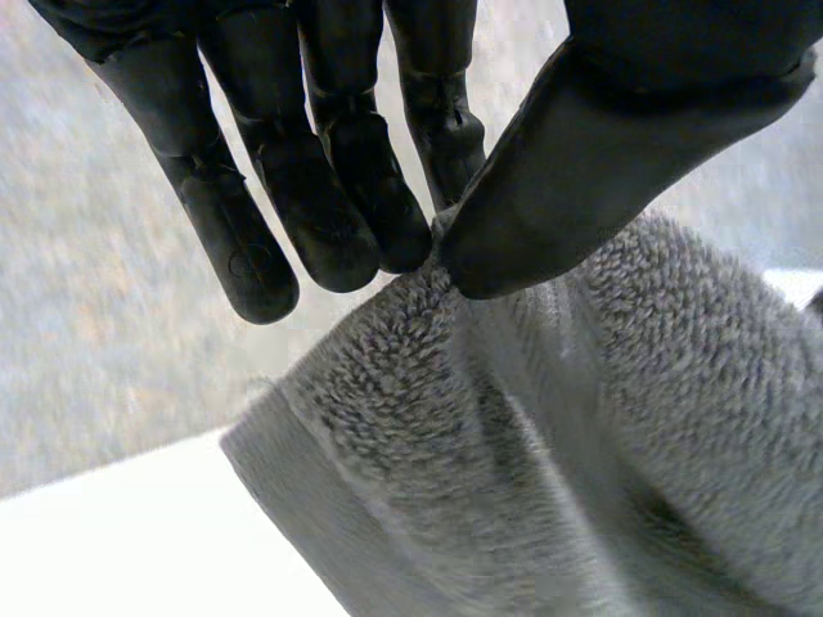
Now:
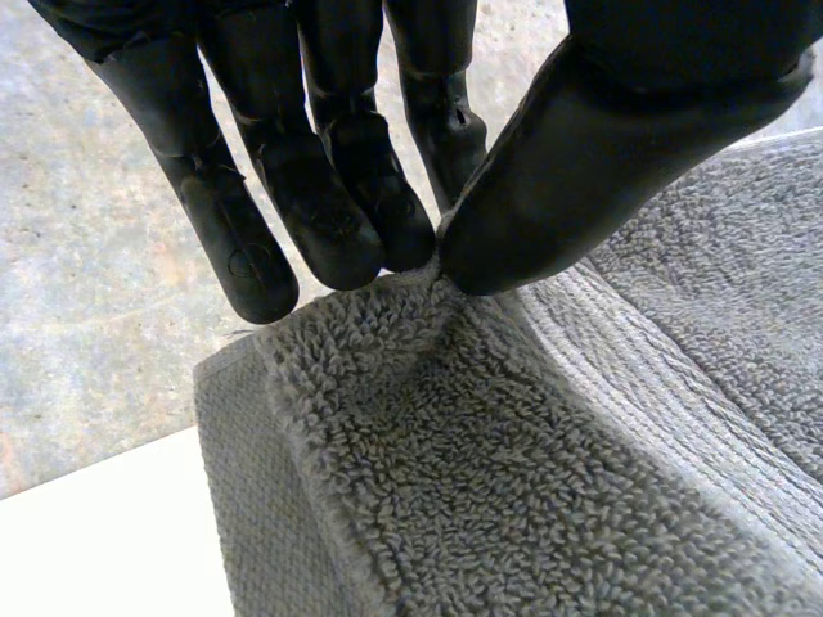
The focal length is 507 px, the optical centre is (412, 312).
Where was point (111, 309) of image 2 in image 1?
[30, 360]
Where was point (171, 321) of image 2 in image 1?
[88, 372]
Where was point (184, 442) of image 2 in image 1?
[87, 486]
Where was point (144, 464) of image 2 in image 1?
[43, 507]
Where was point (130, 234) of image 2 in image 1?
[53, 293]
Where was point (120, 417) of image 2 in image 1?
[33, 457]
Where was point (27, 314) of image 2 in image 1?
out of view
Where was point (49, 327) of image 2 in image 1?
out of view
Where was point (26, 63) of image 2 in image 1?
out of view
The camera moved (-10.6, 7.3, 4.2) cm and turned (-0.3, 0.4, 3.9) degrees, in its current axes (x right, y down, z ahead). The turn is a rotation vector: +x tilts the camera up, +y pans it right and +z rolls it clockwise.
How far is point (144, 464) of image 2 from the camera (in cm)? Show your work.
In image 1: (43, 507)
Lens distortion: small
Without the rotation = (43, 507) rotated by (0.3, -0.4, -3.9) degrees = (52, 530)
Parallax in x = 52 - 144 = -92 px
Pixels from centre = 52 - 412 = -360 px
Depth = (focal length * move right - pixels from centre * move ahead) / parallax = (507 * (-10.6) - (-360) * 4.2) / (-92) = (-5374.2 - (-1512)) / (-92) = -3862.2 / (-92) = 42.0 cm
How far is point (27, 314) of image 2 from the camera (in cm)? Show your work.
In image 1: out of view, so can't triangulate
Depth ~ 42.2 cm
